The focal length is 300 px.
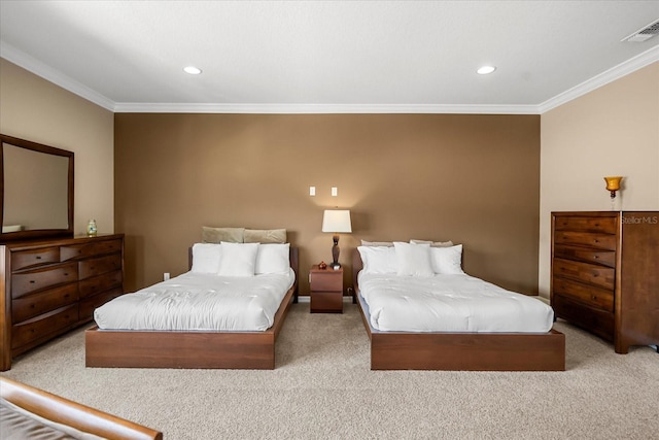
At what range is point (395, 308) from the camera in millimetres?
2422

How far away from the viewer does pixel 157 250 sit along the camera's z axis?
434 cm

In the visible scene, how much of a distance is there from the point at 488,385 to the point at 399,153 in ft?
9.97

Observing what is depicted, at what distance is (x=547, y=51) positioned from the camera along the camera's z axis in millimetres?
2836

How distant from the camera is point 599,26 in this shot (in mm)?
2469

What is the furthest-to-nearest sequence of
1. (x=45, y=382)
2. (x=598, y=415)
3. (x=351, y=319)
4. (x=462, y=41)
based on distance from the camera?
(x=351, y=319) > (x=462, y=41) > (x=45, y=382) > (x=598, y=415)

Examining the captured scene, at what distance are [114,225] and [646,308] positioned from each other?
6.16 m

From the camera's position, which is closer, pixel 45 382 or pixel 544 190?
pixel 45 382

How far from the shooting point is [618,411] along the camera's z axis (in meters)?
1.93

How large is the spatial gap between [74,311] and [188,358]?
165 cm

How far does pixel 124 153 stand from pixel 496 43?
4738mm

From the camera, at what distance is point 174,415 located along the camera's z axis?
1872 millimetres

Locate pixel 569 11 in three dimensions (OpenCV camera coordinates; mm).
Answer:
(1808, -1564, 2287)

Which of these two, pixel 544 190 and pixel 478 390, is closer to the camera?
pixel 478 390

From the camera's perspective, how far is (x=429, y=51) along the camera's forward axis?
2.84m

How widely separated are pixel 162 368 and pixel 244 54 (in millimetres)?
2860

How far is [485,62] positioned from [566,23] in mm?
705

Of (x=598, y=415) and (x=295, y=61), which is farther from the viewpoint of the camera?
(x=295, y=61)

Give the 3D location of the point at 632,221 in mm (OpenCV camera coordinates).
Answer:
(2711, 9, 2719)

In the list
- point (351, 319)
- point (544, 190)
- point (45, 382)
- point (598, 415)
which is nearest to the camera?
point (598, 415)

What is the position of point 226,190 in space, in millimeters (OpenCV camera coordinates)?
(-1478, -426, 4344)

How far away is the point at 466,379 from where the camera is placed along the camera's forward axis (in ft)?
7.50

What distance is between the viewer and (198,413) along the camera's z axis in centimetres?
189
